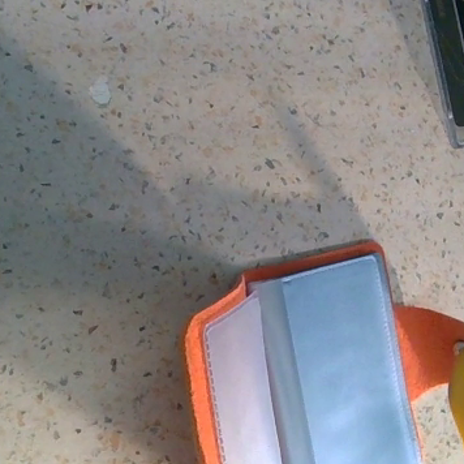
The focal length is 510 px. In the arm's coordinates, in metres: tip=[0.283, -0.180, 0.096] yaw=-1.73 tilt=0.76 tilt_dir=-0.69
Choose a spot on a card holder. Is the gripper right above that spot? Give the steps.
Card holder: pixel (322, 383)
Going straight down, the gripper lands at: (88, 325)
Offset right in the picture ≈ 0.087 m
Offset up in the picture ≈ -0.024 m
Picture right, in the arm's axes = (cos(yaw), sin(yaw)) = (cos(-1.73), sin(-1.73)) = (-0.159, -0.987)
Picture up, in the arm's axes = (-sin(yaw), cos(yaw)) = (0.987, -0.159)
Move = offset right × picture right + offset up × picture up = 0.087 × (-0.159, -0.987) + (-0.024) × (0.987, -0.159) = (-0.038, -0.082) m
New position = tip + move = (0.283, -0.180) + (-0.038, -0.082) = (0.245, -0.262) m
Length of the move = √((-0.038)² + (-0.082)²) = 0.090 m
Lined up (within 0.02 m)? 0.090 ≥ 0.02, so no
